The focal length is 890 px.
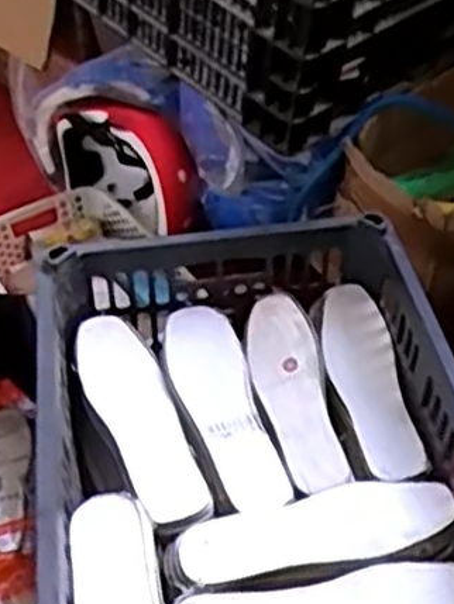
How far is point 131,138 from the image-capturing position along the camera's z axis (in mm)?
1158

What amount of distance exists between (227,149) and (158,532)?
0.480m

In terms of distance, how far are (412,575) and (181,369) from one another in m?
0.282

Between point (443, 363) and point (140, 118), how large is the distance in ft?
1.908

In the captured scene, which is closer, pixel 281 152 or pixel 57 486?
pixel 57 486

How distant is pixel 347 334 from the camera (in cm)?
90.2

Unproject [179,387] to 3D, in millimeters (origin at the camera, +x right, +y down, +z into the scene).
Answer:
(-43, 78, 842)

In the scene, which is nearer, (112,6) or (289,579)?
(289,579)

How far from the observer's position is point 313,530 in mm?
737

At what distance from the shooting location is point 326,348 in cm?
89.3

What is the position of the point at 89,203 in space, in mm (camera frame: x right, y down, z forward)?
(-184, -134, 1220)

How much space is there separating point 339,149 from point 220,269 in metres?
0.219

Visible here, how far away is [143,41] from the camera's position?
1.088m

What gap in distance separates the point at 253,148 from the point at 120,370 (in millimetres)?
315

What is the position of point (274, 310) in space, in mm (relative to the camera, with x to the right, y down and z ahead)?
(48, 8, 912)

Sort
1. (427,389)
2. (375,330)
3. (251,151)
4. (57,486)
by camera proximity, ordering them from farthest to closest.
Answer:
(251,151) > (375,330) > (427,389) > (57,486)

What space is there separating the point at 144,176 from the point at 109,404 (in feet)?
1.494

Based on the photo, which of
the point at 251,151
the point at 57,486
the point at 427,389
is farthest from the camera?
the point at 251,151

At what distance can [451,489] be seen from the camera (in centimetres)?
76.0

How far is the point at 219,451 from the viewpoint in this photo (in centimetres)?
80.7

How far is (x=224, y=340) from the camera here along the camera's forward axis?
33.98 inches

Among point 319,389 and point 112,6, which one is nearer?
point 319,389

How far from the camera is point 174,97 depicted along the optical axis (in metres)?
1.174
